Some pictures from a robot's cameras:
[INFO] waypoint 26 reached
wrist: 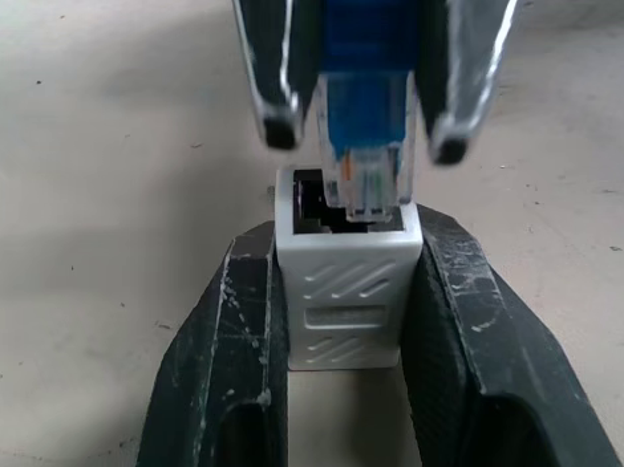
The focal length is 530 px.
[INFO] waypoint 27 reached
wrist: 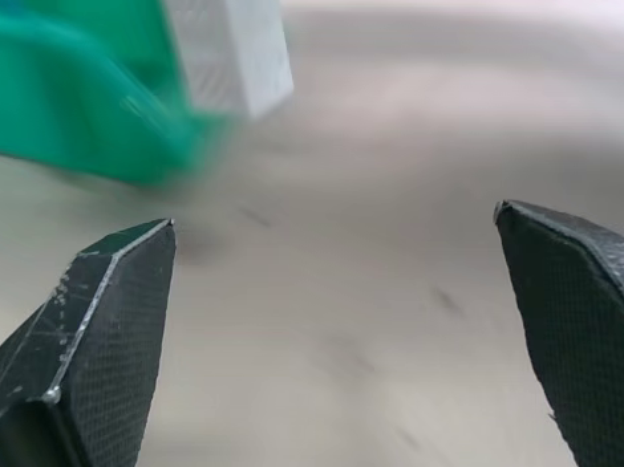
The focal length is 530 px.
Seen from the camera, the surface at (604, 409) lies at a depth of 7 cm.
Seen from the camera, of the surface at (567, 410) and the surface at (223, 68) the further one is the surface at (223, 68).
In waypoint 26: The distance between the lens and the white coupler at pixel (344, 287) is 8 cm.
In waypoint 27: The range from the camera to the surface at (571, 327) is 8 cm.
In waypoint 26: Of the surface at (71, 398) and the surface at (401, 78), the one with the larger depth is the surface at (71, 398).
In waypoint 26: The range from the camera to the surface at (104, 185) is 12 cm.
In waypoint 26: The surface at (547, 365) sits 6 cm from the camera.
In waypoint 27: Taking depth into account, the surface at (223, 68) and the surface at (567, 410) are 14 cm apart.
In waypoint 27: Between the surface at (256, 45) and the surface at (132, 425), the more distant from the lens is the surface at (256, 45).
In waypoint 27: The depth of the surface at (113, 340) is 7 cm.
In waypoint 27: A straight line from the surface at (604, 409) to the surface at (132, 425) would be 6 cm long.
